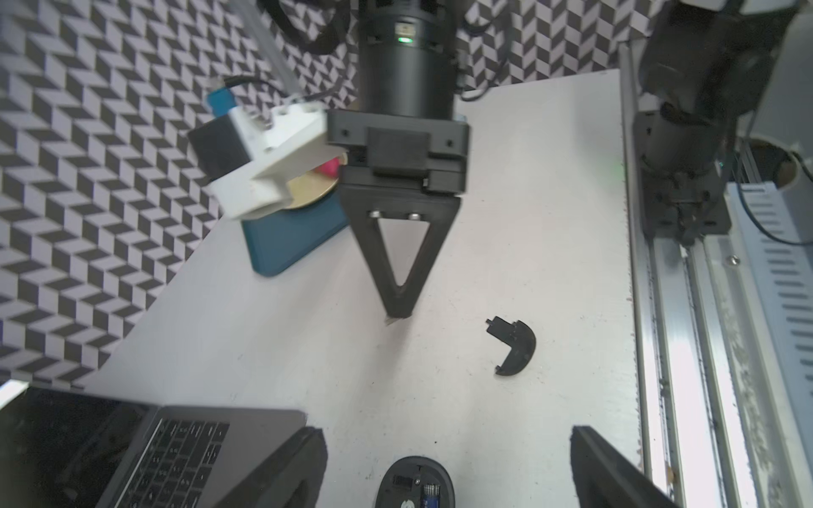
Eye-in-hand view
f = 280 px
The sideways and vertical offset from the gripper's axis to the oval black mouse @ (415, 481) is 0.4 cm left and 15.5 cm down.
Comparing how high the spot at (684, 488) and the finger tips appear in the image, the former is lower.
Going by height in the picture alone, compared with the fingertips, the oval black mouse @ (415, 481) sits lower.
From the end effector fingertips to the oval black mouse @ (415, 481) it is 16.8 cm.
